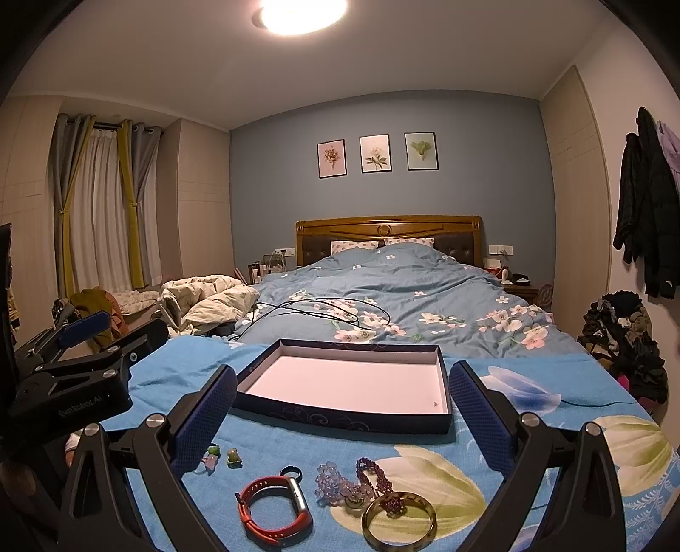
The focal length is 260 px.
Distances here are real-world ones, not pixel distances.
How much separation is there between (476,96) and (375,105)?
1074 mm

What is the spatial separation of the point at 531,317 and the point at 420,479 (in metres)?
0.78

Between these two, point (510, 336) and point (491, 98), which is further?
point (491, 98)

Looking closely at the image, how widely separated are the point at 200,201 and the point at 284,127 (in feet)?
4.09

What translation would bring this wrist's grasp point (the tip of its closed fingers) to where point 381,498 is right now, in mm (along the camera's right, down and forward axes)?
(35, 147, 51)

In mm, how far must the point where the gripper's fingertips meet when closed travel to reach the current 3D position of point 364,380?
283

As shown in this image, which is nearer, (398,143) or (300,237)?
(398,143)

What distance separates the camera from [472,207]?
2120 millimetres

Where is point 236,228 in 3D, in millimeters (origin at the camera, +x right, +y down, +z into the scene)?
(-1295, -806, 2953)

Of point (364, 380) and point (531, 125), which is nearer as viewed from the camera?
point (364, 380)

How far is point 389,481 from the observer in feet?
0.66

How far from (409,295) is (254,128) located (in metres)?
2.78

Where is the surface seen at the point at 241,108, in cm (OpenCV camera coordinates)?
(-108.6, -202.0, 215.2)

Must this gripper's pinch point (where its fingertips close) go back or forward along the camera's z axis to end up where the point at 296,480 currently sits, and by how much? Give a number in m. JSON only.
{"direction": "forward", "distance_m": 0.059}

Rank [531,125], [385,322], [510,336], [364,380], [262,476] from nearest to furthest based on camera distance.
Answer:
[262,476] < [364,380] < [510,336] < [385,322] < [531,125]

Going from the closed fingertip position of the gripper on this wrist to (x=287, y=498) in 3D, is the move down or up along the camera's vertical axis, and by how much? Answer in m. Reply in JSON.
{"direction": "down", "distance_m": 0.153}

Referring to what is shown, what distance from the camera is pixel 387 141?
2.20m

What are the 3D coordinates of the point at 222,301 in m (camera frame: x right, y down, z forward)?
(-0.485, 0.030, 0.987)

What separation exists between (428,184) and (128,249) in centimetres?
303.5

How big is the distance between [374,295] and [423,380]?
82.6 cm

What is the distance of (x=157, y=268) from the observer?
230.1 centimetres

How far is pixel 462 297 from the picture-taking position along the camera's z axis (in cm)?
113.8

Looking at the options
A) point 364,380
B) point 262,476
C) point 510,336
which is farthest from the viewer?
point 510,336

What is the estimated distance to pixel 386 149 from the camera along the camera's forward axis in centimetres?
222.8

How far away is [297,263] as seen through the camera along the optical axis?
2.68 m

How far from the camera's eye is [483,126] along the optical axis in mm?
1862

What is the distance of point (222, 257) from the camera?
285.5 cm
